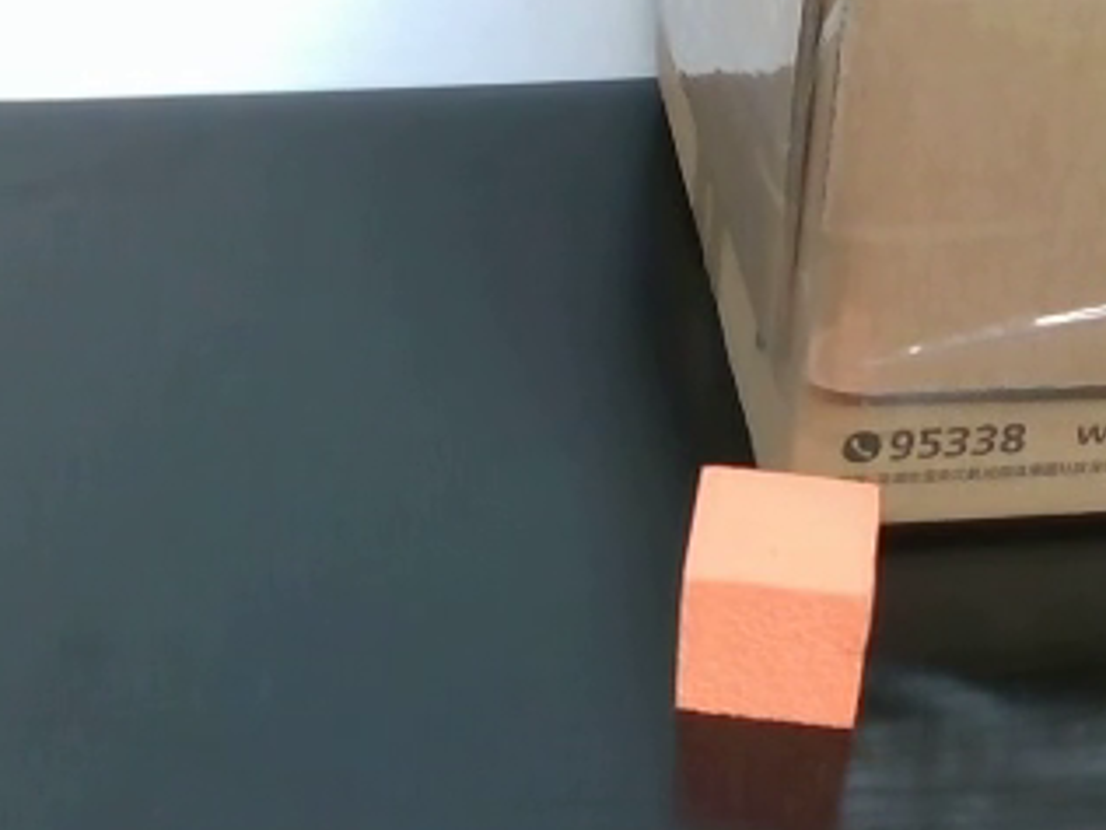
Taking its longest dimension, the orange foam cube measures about 5.1cm.
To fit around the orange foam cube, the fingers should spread 3.6cm.
